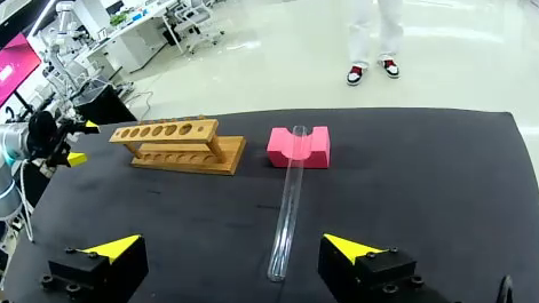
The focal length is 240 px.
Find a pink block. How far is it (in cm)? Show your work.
Location: (316, 144)
Edge pixels: (267, 148), (329, 148)
Size in pixels = 329 − 267 = 62 px
True size ≈ 8.1 cm
Depth = focal length × true size ÷ size in pixels = 240 × 8.1 ÷ 62 = 31.4 cm
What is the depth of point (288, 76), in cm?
185.8
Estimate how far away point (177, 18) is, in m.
3.013
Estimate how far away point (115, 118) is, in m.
2.056
